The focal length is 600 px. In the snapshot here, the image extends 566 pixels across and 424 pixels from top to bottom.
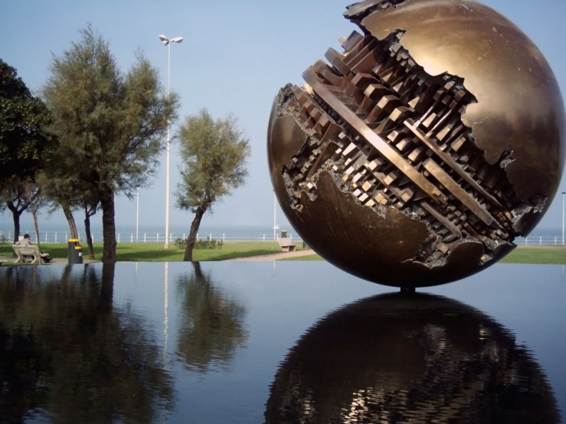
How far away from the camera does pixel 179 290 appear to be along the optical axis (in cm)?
990

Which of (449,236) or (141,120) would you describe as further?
(141,120)

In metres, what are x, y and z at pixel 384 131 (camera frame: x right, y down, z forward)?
(1.26, -1.00, 7.48)

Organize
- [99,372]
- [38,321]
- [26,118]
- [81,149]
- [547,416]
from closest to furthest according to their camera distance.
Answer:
[547,416] < [99,372] < [38,321] < [26,118] < [81,149]

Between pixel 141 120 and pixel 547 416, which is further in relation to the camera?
pixel 141 120

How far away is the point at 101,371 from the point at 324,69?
5.27m

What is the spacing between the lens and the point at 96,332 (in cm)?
644

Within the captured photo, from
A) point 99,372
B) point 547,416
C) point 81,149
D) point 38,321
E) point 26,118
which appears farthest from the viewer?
point 81,149

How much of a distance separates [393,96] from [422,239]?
71.3 inches

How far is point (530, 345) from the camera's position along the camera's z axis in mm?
6001

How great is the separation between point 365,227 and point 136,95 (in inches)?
744

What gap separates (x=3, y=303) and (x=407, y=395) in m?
6.32

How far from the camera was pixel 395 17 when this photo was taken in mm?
7587

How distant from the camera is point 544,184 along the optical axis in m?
7.57

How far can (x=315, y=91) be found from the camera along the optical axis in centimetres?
803

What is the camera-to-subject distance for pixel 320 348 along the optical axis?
577 cm

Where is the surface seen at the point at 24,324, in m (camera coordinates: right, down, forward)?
(-2.94, 1.28, 6.82)

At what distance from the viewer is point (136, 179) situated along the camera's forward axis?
78.8 feet

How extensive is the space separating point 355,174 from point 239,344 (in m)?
2.77

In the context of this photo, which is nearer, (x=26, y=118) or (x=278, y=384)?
(x=278, y=384)

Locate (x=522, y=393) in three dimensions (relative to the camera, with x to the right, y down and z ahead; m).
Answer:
(1.75, 1.33, 4.39)

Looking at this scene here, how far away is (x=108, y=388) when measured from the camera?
4.42 meters

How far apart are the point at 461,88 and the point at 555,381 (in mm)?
3696
